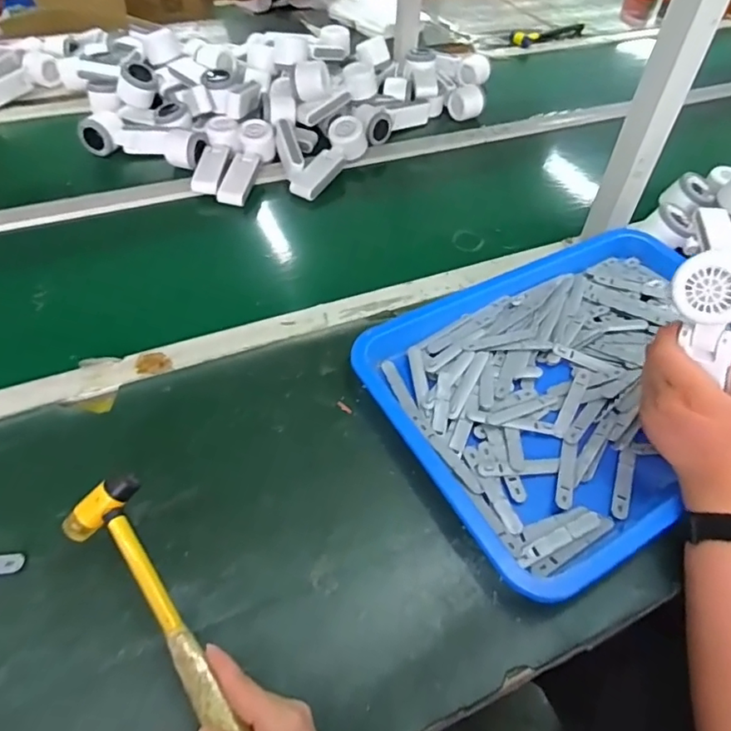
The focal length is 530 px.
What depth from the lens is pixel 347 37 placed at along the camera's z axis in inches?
41.34

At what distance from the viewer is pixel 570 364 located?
0.61m

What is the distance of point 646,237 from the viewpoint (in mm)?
699

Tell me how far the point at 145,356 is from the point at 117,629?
285mm

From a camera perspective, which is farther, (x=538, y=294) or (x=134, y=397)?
(x=538, y=294)

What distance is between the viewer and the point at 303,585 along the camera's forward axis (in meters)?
0.47

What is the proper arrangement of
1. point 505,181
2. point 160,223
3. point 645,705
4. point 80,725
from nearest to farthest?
1. point 80,725
2. point 645,705
3. point 160,223
4. point 505,181

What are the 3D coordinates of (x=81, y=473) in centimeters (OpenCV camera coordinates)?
(-26.2, 9.9, 49.6)

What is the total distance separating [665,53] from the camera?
1.825 feet

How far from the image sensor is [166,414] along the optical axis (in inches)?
22.04

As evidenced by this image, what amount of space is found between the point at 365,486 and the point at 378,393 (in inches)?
3.75

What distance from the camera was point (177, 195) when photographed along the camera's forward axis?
821mm

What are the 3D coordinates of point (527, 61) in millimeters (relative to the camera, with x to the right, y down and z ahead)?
(412, -775, 1309)

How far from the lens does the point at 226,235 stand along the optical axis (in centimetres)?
84.9

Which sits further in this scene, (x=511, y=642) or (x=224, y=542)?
(x=224, y=542)

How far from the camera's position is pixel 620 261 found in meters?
0.73

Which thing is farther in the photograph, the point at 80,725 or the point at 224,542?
the point at 224,542

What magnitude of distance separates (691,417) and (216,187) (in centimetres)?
70.2

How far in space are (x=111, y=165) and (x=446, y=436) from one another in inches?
30.15

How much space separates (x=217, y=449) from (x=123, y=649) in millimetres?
183

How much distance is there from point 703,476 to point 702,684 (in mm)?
162

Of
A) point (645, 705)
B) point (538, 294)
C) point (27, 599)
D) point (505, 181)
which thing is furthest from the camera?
point (505, 181)

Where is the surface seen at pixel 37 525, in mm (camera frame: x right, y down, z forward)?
(-290, 140, 479)
